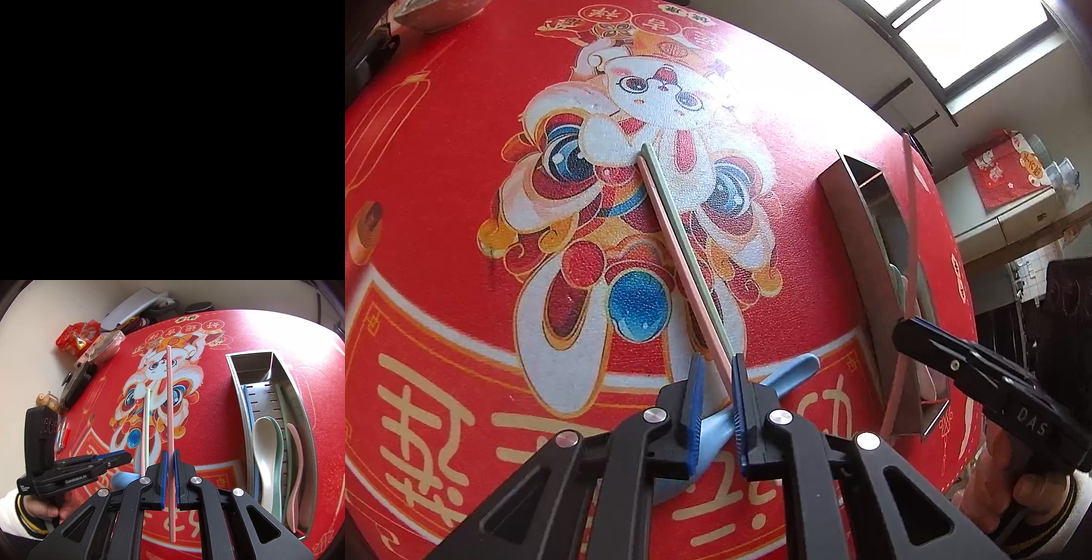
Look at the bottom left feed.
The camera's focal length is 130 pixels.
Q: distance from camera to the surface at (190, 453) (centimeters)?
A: 19.2cm
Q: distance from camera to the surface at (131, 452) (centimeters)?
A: 24.0cm
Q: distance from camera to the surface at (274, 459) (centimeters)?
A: 12.2cm
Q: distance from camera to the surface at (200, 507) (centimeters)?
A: 6.4cm
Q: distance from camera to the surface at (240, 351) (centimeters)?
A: 22.6cm
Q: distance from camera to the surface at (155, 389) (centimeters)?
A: 28.1cm
